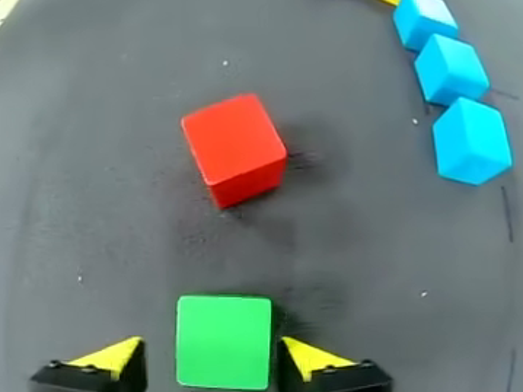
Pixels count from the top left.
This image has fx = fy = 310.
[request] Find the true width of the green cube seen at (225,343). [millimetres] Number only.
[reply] 30
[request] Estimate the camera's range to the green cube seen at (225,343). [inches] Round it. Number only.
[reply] 4
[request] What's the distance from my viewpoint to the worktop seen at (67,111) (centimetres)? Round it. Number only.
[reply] 15
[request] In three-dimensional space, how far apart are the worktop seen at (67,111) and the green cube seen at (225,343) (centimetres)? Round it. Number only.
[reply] 15
